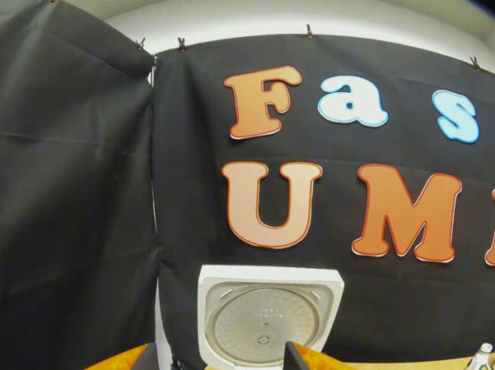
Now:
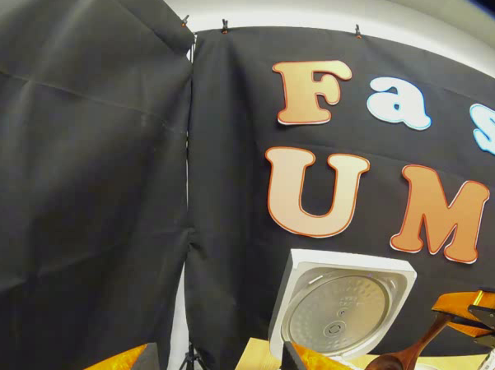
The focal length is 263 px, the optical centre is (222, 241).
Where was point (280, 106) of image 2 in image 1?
[232, 121]
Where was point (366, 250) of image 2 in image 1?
[328, 257]
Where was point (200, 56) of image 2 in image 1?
[160, 77]
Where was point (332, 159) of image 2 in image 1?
[284, 169]
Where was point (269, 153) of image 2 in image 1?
[225, 169]
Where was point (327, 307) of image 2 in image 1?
[248, 320]
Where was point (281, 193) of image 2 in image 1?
[238, 207]
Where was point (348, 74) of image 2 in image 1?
[298, 79]
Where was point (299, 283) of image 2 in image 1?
[209, 298]
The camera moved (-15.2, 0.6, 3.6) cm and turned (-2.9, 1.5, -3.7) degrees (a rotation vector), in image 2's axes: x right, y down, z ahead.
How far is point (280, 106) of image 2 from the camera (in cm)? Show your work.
Match in image 1: (232, 121)
Lens distortion: too large to triangulate
Depth ≈ 78.8 cm
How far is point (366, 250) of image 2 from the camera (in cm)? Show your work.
Match in image 1: (328, 257)
Lens distortion: too large to triangulate
Depth ≈ 74.8 cm
